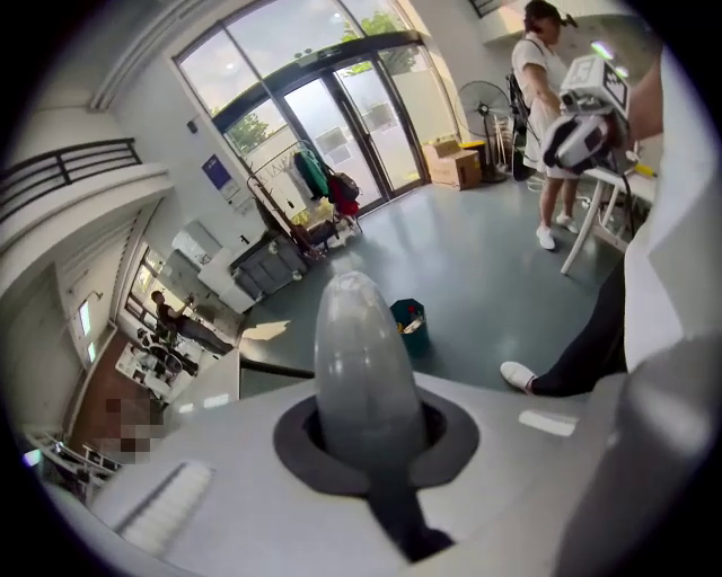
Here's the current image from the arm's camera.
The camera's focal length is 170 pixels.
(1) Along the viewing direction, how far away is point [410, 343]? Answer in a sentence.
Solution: Point [410, 343] lies at roughly 2.9 ft from the camera.
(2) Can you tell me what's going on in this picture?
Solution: A fisheye view shows a bright, high-ceilinged workspace with a few people standing around, one of them near the camera beside a handheld device, and a translucent rounded gripper tip in the foreground.
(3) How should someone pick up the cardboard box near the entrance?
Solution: Support it from underneath with both hands and keep it level.
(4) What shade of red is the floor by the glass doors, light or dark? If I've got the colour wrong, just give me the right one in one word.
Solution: Green
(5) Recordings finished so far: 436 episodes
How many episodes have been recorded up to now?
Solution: 436 episodes
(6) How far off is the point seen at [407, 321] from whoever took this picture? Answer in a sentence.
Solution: Relative to the camera, the point seen at [407, 321] sits at a depth of 3.2 ft.
